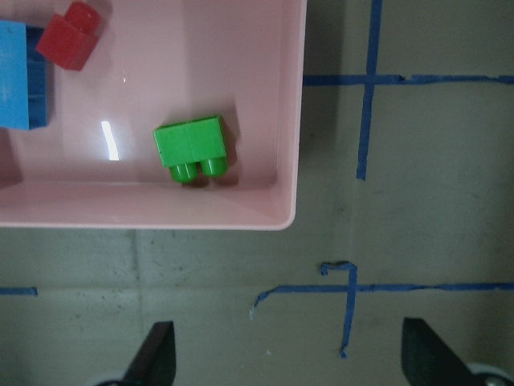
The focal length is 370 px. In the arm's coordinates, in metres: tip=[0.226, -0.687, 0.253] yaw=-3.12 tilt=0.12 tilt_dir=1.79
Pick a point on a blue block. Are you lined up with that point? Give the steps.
Blue block: at (22, 64)
Spot straight below the gripper: (267, 215)
Gap right in the image ≈ -0.216 m
Gap up in the image ≈ 0.134 m
Image right, in the arm's axes = (cos(yaw), sin(yaw)) = (cos(-3.12), sin(-3.12)) = (-1.000, -0.022)
Image up, in the arm's axes = (-sin(yaw), cos(yaw)) = (0.022, -1.000)
Move = gap right × image right + gap up × image up = -0.216 × (-1.000, -0.022) + 0.134 × (0.022, -1.000) = (0.219, -0.129) m
Target = tip + move = (0.226, -0.687) + (0.219, -0.129) = (0.445, -0.816) m
Length of the move = √(0.219² + (-0.129)²) = 0.254 m
Lined up (within 0.02 m)? 0.254 ≥ 0.02, so no
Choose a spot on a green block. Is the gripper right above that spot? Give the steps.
Green block: at (186, 144)
Spot straight below the gripper: (267, 215)
Gap right in the image ≈ -0.075 m
Gap up in the image ≈ 0.058 m
Image right, in the arm's axes = (cos(yaw), sin(yaw)) = (cos(-3.12), sin(-3.12)) = (-1.000, -0.022)
Image up, in the arm's axes = (-sin(yaw), cos(yaw)) = (0.022, -1.000)
Move = gap right × image right + gap up × image up = -0.075 × (-1.000, -0.022) + 0.058 × (0.022, -1.000) = (0.076, -0.056) m
Target = tip + move = (0.226, -0.687) + (0.076, -0.056) = (0.302, -0.743) m
Length of the move = √(0.076² + (-0.056)²) = 0.094 m
Lined up (within 0.02 m)? 0.094 ≥ 0.02, so no
